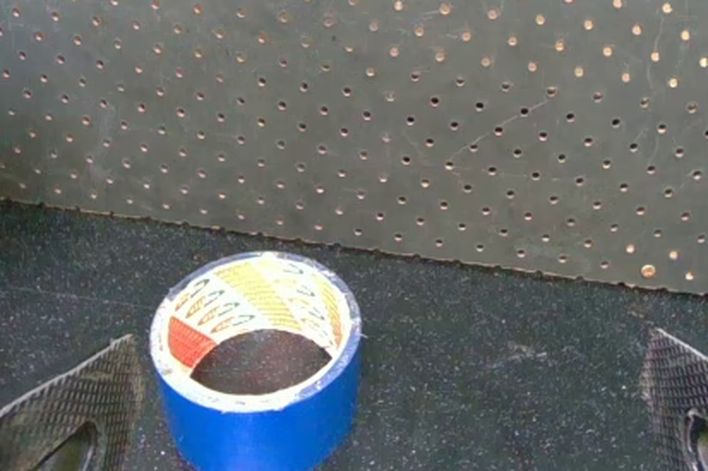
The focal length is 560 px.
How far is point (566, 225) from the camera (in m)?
0.34
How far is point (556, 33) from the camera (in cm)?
29.9
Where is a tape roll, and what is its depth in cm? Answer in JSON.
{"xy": [261, 293], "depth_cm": 29.3}
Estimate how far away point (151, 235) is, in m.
0.37
